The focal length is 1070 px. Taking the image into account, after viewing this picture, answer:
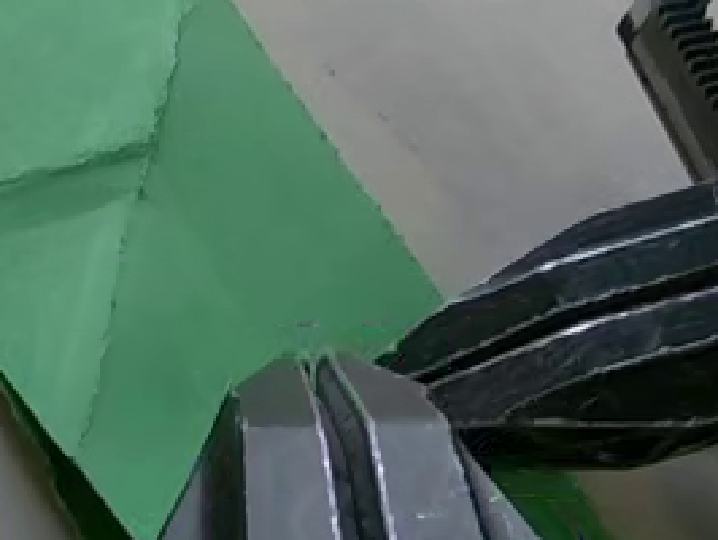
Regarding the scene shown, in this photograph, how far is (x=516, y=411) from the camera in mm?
122

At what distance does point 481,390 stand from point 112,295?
0.04 metres

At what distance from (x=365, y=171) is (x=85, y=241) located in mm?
53

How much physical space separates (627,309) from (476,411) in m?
0.02

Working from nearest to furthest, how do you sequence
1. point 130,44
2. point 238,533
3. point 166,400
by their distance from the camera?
point 238,533, point 166,400, point 130,44

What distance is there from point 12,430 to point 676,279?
0.261 ft

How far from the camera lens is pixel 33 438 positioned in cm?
11.0

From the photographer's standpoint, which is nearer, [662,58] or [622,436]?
[622,436]

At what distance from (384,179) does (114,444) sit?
0.07m

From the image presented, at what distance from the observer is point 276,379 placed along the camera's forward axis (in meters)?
0.09

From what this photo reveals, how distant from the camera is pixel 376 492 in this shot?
7.0cm

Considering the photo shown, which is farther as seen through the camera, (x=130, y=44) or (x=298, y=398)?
(x=130, y=44)

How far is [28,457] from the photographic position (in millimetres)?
108

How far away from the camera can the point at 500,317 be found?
0.13m

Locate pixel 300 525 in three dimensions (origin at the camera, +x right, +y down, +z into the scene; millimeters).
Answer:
(-4, 16, 67)

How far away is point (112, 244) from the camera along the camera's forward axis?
129 mm

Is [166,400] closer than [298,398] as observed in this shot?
No

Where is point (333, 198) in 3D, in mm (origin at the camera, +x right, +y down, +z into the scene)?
(-4, -10, 157)

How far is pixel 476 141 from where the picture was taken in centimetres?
18.9

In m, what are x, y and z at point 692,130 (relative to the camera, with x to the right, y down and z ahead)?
(0.051, -0.021, 0.172)

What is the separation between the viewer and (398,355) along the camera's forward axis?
12.8cm

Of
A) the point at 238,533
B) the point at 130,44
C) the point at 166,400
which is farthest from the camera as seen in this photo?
the point at 130,44

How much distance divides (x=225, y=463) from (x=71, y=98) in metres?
0.08
